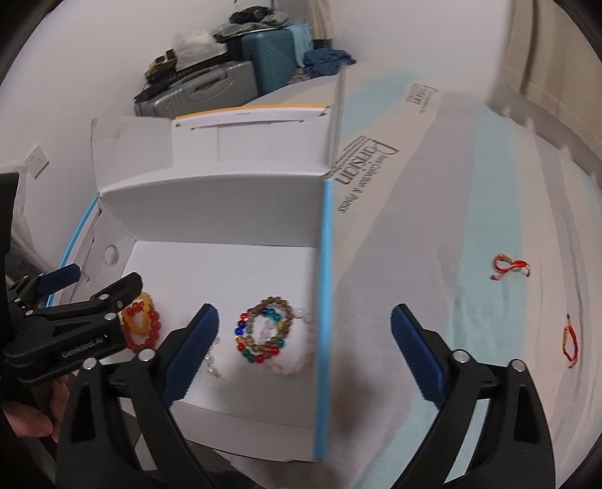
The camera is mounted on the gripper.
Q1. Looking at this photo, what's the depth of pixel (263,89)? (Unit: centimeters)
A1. 80.0 cm.

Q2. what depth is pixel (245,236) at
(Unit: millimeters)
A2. 299 mm.

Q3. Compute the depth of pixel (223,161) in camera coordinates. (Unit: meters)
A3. 0.436 m.

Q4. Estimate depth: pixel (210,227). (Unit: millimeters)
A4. 290 mm.

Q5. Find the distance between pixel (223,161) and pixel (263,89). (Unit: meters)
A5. 0.601 m.

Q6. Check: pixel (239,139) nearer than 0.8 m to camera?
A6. Yes.

